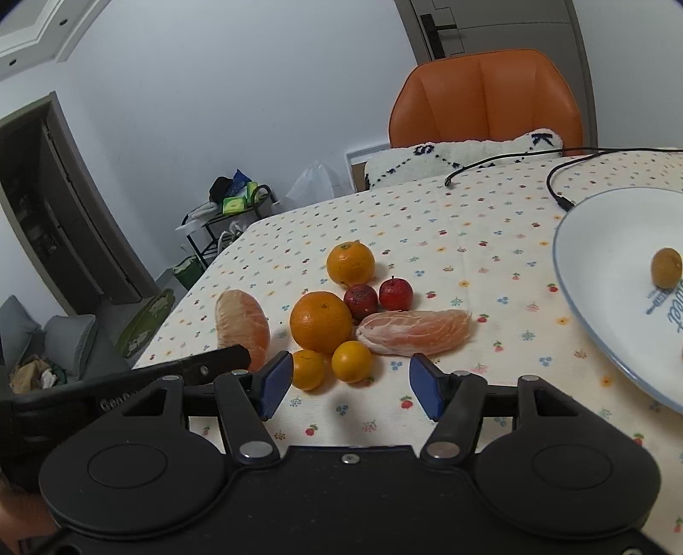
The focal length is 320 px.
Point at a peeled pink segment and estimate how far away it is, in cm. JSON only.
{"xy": [409, 332], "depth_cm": 17.4}
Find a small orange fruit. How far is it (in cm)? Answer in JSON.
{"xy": [349, 261], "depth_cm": 24.5}
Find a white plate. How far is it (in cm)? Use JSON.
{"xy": [605, 245], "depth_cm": 17.0}
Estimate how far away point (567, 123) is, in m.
0.47
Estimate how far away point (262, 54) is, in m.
1.29
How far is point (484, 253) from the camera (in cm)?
23.8
